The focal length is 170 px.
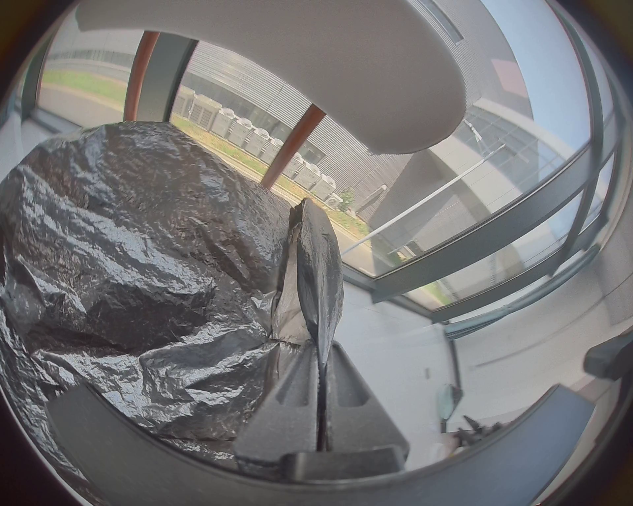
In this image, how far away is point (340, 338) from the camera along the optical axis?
843mm
